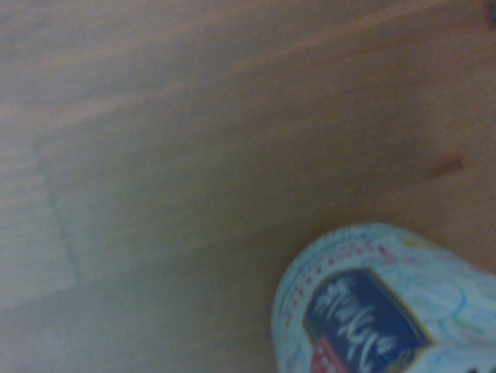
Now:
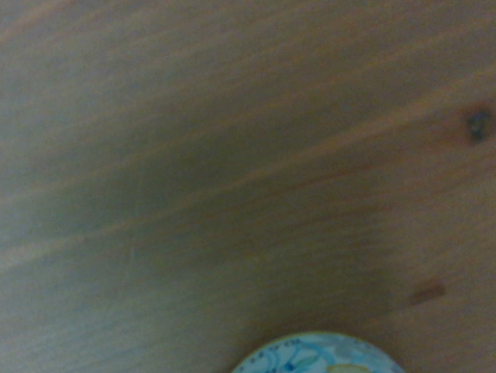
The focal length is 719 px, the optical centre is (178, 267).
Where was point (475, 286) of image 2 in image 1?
[491, 162]
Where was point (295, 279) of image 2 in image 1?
[330, 147]
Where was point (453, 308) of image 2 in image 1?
[471, 181]
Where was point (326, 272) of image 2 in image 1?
[358, 141]
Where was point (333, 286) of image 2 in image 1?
[364, 155]
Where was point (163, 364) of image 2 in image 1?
[207, 221]
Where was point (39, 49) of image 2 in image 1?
out of view
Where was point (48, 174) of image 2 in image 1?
[117, 38]
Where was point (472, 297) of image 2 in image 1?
[488, 172]
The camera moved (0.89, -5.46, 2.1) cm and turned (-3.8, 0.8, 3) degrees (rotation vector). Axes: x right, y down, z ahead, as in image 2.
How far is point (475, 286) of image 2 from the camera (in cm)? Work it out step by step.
Same point in image 1: (491, 162)
Lens distortion: small
Corrected for the turn = (491, 162) rotated by (3.8, -0.8, -3) degrees = (476, 97)
Shift in y = 97 − 286 = -189 px
Pixels from centre = 97 − 267 = -170 px
Depth = (focal length × move down − pixels from centre × move ahead) / shift = (719 × (-5.46) − (-170) × 2.1) / (-189) = (-3925.74 − (-357)) / (-189) = -3568.74 / (-189) = 18.9 cm
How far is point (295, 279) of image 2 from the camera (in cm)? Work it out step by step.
Same point in image 1: (330, 147)
Lens distortion: small
Corrected for the turn = (330, 147) rotated by (3.8, -0.8, -3) degrees = (314, 90)
Shift in y = 90 − 279 = -189 px
Pixels from centre = 90 − 267 = -177 px
Depth = (focal length × move down − pixels from centre × move ahead) / shift = (719 × (-5.46) − (-177) × 2.1) / (-189) = (-3925.74 − (-371.7)) / (-189) = -3554.04 / (-189) = 18.8 cm
